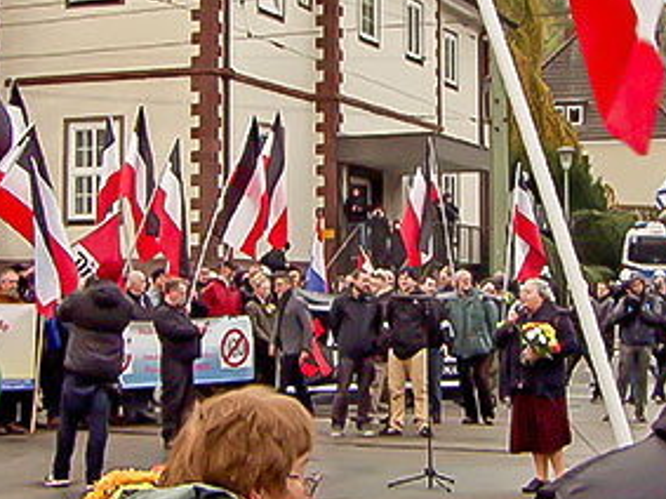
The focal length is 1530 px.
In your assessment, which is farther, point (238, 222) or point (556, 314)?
point (238, 222)

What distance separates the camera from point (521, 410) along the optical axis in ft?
41.3

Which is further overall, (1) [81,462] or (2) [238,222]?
(2) [238,222]

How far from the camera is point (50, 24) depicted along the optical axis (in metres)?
31.6

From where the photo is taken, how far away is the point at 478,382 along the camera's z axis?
19.3 m

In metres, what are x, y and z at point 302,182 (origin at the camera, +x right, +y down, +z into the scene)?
(-0.64, -1.45, 33.30)

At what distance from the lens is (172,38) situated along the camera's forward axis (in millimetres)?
30565

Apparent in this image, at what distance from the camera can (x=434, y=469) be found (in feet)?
47.9

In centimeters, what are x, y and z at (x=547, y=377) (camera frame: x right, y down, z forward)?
(176, 105, 1254)

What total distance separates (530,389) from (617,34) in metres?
8.58

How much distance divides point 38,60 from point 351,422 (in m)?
15.3

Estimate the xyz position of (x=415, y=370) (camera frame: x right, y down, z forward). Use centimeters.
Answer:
(95, 139, 1771)

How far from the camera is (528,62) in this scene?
41.4 meters

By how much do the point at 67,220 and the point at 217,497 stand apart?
2873cm

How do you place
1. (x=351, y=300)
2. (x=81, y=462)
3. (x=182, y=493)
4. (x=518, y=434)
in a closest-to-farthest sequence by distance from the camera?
(x=182, y=493) → (x=518, y=434) → (x=81, y=462) → (x=351, y=300)

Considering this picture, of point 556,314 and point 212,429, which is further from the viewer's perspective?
point 556,314

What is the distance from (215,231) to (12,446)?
4.12m

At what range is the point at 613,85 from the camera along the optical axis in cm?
412

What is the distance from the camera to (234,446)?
3.06 metres

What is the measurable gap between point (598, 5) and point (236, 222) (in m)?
14.4

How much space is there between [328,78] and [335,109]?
0.75 meters

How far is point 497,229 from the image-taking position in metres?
24.5

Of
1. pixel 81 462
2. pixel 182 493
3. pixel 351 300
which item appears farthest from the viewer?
pixel 351 300
